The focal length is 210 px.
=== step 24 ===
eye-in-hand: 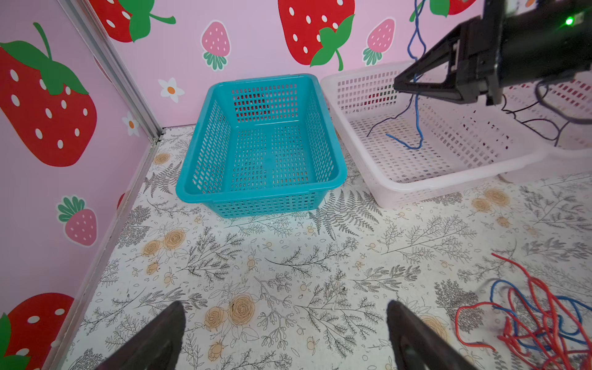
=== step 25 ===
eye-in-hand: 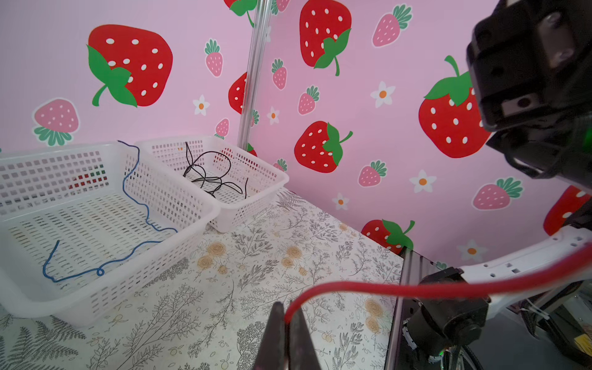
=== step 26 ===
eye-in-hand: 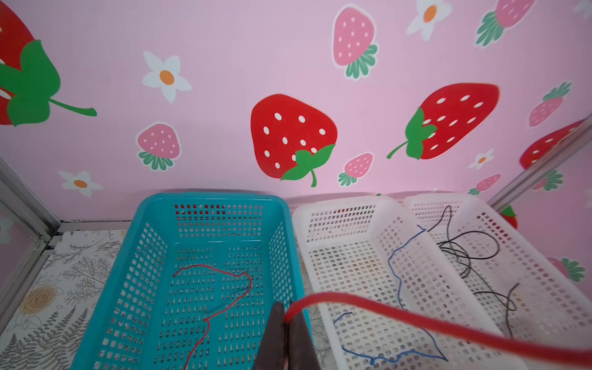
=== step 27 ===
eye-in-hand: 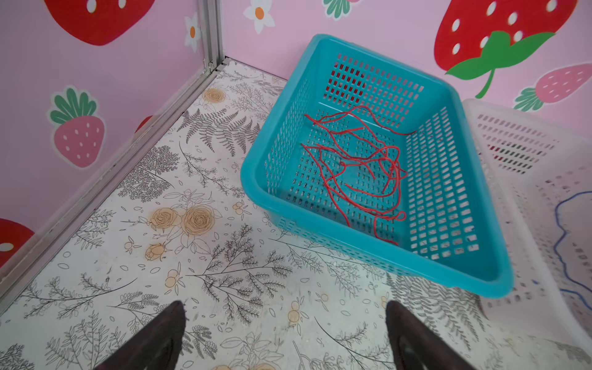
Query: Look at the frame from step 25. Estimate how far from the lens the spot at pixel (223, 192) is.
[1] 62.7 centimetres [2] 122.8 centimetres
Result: 1
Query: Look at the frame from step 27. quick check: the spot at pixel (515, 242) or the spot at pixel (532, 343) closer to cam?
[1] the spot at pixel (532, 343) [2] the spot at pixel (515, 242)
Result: 2
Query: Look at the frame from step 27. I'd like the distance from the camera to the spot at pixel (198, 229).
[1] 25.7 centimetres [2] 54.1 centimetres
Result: 1
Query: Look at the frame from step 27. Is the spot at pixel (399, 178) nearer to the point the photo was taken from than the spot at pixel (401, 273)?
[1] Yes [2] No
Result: 2
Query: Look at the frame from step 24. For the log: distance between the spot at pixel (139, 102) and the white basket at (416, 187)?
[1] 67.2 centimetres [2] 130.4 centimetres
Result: 1
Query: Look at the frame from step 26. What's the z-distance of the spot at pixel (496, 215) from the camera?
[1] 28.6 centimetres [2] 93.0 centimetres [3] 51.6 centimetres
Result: 3
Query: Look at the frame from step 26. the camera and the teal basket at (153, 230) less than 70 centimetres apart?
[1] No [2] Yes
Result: 2
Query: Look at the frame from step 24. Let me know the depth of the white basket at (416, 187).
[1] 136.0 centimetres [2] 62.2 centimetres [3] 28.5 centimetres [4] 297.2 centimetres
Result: 3
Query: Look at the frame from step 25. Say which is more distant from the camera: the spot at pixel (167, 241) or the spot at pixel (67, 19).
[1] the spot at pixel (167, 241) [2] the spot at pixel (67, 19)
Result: 2
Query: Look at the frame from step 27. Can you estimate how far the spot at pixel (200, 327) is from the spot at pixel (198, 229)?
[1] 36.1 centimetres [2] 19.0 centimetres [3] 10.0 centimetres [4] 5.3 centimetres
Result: 3
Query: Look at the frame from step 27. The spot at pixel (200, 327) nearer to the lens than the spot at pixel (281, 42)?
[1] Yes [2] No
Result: 1
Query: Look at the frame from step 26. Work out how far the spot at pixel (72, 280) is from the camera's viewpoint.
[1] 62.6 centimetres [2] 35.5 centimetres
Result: 2
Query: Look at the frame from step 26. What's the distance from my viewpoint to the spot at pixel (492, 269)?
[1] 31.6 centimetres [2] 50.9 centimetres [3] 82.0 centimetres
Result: 2
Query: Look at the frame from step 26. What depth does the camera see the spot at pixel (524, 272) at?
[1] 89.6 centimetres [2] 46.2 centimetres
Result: 2
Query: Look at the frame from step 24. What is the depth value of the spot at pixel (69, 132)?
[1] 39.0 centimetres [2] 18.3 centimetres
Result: 1
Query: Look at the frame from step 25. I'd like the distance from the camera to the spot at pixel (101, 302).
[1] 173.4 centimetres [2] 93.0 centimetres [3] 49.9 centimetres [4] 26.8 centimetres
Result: 4
